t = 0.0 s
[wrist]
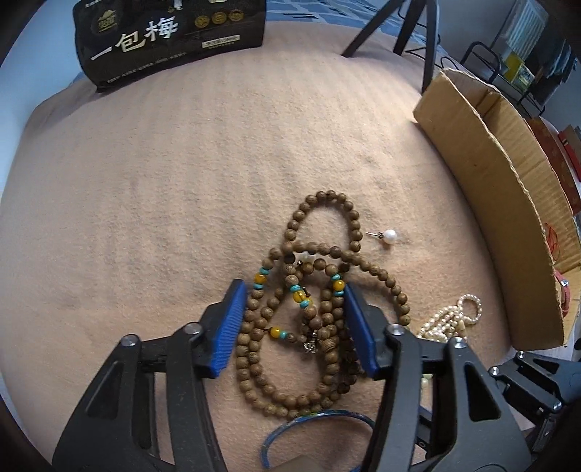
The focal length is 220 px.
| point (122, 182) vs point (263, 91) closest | point (122, 182) |
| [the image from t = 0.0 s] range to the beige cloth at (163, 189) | 13.2 centimeters |
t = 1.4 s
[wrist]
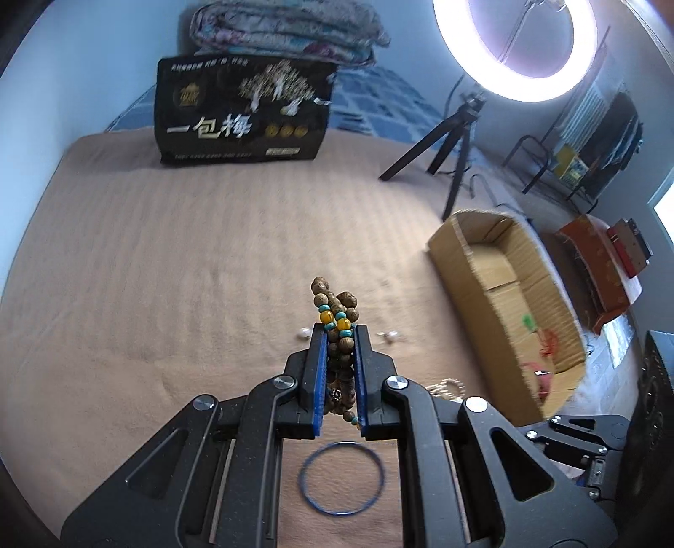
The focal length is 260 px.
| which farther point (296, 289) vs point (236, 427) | point (296, 289) |
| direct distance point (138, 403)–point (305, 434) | 18.3 centimeters |
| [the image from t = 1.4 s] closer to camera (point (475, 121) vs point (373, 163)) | point (475, 121) |
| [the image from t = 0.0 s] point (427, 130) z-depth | 16.6 centimeters |
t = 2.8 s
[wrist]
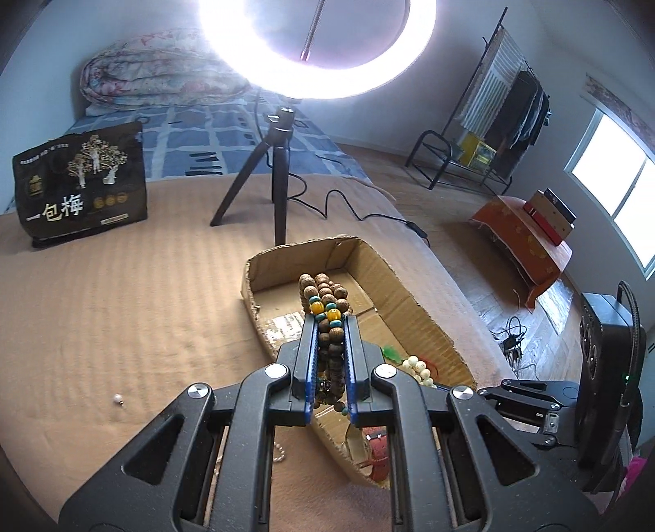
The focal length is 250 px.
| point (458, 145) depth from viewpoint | 171.5 centimeters |
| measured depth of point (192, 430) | 4.7 centimeters |
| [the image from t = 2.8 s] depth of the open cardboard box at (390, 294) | 31.9 centimeters |
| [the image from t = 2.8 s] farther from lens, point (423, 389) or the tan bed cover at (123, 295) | the tan bed cover at (123, 295) |
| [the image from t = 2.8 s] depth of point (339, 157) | 71.8 centimeters |
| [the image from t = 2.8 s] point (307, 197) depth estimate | 48.1 centimeters |
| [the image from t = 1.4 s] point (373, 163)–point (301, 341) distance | 32.2 centimeters |
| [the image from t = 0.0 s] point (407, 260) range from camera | 12.8 centimeters |
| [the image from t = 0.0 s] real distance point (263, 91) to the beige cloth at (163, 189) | 12.3 centimeters |
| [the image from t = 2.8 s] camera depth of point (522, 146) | 166.3 centimeters |
